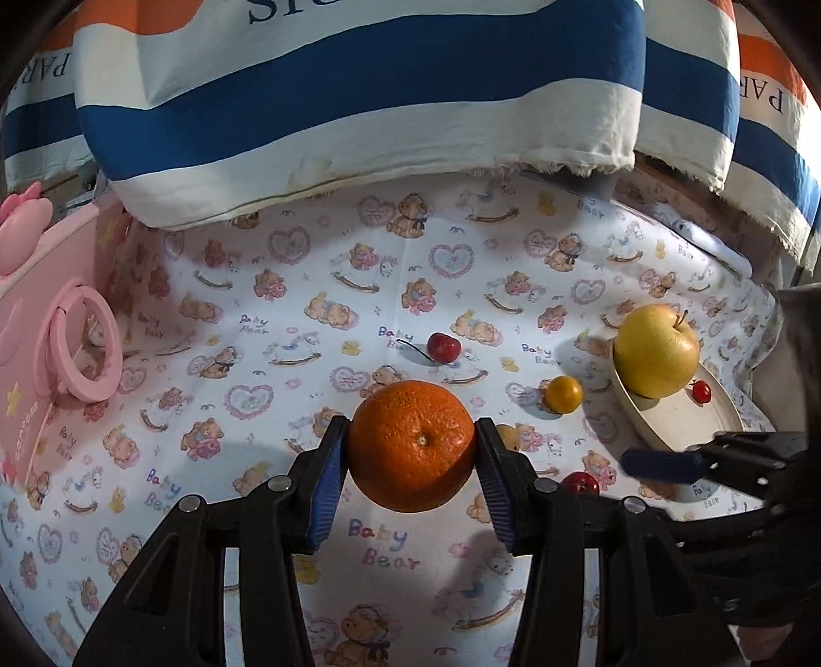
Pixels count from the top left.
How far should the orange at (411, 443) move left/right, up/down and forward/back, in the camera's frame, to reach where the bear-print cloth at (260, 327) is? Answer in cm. left: 13.2; up: 4.6; forward: 16.0
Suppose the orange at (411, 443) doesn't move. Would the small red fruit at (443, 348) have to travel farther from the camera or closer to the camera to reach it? closer
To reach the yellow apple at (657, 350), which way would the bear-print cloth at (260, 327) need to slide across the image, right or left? right
